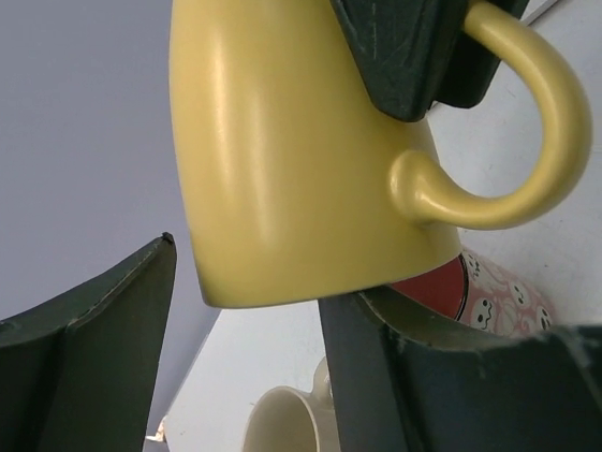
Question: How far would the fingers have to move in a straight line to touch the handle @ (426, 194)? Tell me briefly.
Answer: Close to 73 millimeters.

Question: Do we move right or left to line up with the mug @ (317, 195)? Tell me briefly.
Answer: Should be right.

